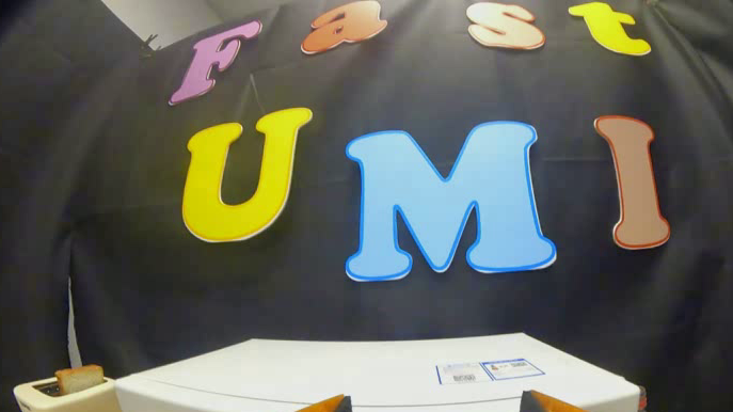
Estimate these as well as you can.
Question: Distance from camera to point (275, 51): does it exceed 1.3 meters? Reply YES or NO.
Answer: NO.

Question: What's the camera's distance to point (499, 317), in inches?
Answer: 19.4 inches.

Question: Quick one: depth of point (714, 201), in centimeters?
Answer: 44.7 centimeters.

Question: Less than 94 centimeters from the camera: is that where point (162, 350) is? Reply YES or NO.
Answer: YES.

